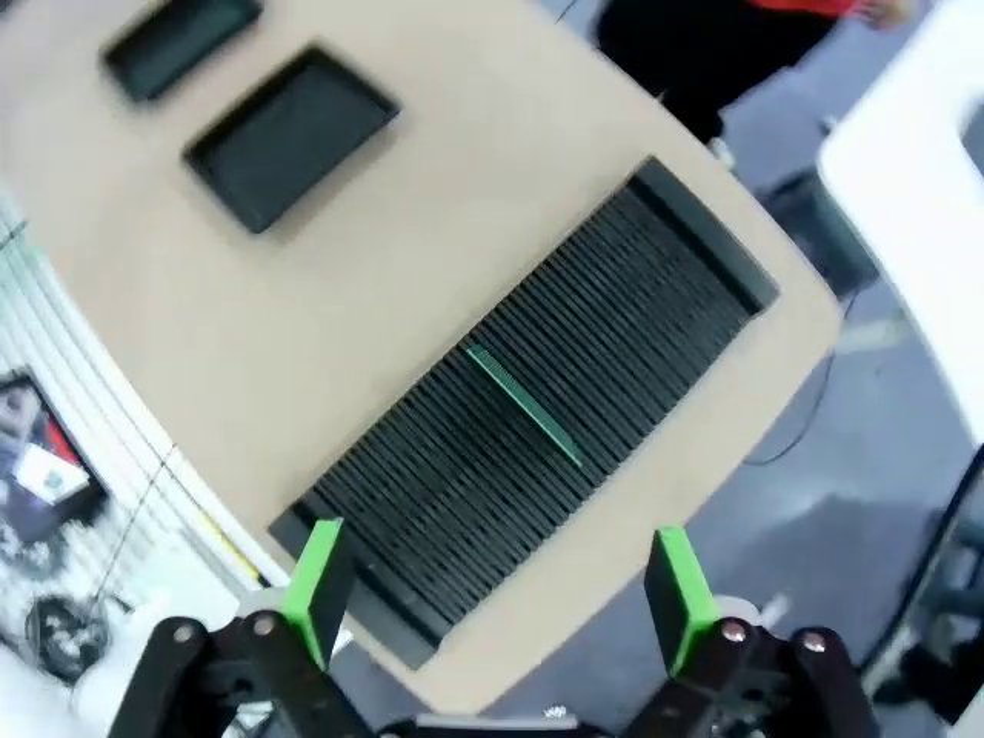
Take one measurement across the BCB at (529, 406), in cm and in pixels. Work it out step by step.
Physical size ≈ 14.0 cm
Edges: (470, 345), (582, 461)
Size in pixels = √((582 - 470)² + (461 - 345)²) = 161 px
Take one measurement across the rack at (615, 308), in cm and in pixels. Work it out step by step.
Physical size ≈ 17.4 cm
Edges: (462, 343), (600, 485)
Size in pixels = √((600 - 462)² + (485 - 343)²) = 198 px
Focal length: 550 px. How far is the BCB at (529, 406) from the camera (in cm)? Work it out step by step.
Distance = focal length × physical size / size in pixels = 550 × 14.0 / 161 = 47.8 cm
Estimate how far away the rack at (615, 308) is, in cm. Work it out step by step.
Distance = focal length × physical size / size in pixels = 550 × 17.4 / 198 = 48.3 cm
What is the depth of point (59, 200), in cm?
46.7
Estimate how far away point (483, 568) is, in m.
0.460
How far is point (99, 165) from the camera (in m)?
0.473
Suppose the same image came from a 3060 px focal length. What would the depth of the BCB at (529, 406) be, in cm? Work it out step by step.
Distance = focal length × physical size / size in pixels = 3060 × 14.0 / 161 = 266.1 cm
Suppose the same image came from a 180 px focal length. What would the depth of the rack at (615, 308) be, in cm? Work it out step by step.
Distance = focal length × physical size / size in pixels = 180 × 17.4 / 198 = 15.8 cm
